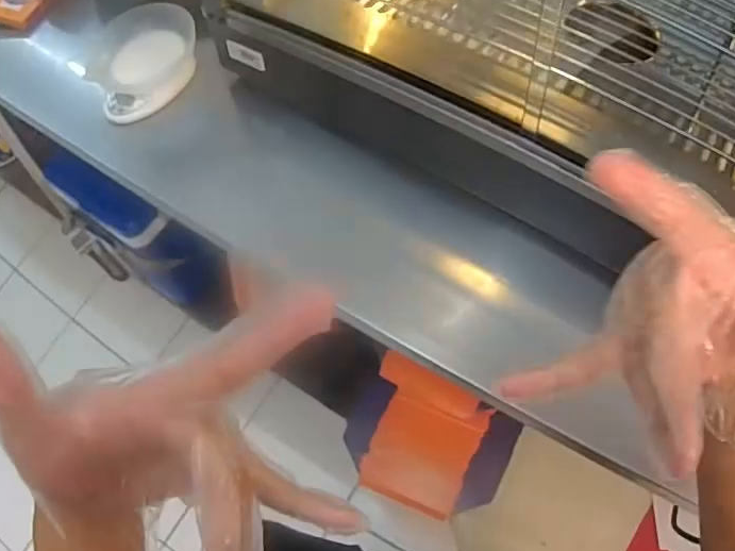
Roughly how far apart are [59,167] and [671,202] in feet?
4.331

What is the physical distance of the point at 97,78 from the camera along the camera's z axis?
856mm

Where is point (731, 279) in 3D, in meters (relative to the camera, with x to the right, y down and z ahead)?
(0.163, 0.002, 0.261)

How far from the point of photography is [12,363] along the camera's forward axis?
227 millimetres

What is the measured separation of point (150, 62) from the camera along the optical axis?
2.777ft

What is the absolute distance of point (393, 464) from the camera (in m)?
1.087

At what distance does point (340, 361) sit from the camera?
3.801 feet

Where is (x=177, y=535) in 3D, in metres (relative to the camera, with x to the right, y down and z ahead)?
(-0.449, 0.598, 1.384)

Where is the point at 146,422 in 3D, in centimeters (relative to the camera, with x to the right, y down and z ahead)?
(-9.2, 6.0, 25.4)

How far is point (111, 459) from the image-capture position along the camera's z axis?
0.886 ft

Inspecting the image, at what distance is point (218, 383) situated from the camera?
24.8cm

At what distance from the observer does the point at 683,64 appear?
667mm

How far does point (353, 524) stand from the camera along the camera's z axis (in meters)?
0.282
